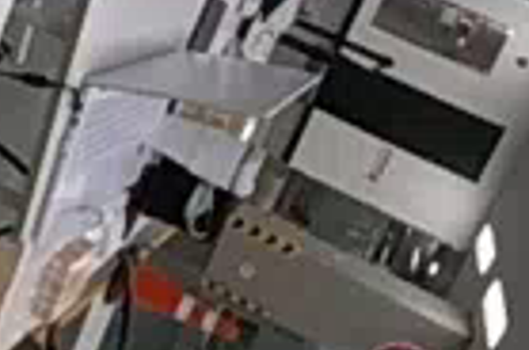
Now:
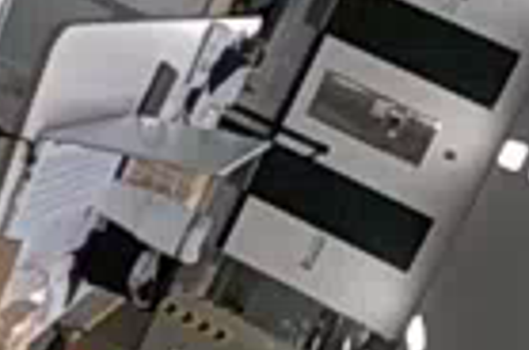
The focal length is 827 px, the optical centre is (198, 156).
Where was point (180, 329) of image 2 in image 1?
[248, 243]
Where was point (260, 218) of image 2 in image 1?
[325, 132]
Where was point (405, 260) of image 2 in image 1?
[474, 170]
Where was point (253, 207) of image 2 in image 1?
[318, 120]
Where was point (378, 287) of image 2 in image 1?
[447, 197]
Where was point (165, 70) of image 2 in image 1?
[214, 2]
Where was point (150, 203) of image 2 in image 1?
[203, 138]
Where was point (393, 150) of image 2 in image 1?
[463, 59]
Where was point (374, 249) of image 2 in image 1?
[443, 160]
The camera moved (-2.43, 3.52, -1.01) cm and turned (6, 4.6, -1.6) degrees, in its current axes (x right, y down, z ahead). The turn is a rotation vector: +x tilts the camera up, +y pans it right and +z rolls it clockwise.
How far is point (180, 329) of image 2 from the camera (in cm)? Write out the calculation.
Match in image 1: (248, 243)
Lens distortion: small
Without the rotation = (248, 243) rotated by (-6, -4.6, 1.6) degrees = (178, 332)
Shift in y = 332 - 329 = 3 px, too small to triangulate
Depth by eye ~ 823.4 cm
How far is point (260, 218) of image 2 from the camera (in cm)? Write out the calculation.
Match in image 1: (325, 132)
Lens distortion: small
Without the rotation = (325, 132) rotated by (-6, -4.6, 1.6) degrees = (257, 221)
Shift in x = 257 - 260 = -3 px, too small to triangulate
Depth by eye ~ 1079.9 cm
